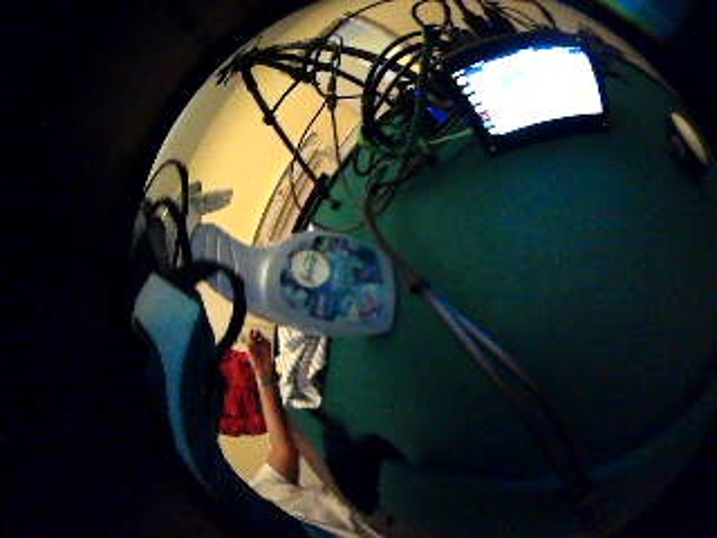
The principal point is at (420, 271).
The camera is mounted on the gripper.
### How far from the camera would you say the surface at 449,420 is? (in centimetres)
10.4 centimetres or so.

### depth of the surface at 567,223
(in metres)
Approximately 0.089 metres.

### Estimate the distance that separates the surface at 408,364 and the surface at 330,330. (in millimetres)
Around 73 millimetres, point to point.

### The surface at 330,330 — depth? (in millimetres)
136 millimetres.

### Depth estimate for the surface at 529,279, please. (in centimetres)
Estimated at 10.0 centimetres.

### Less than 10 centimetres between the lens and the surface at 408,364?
nope

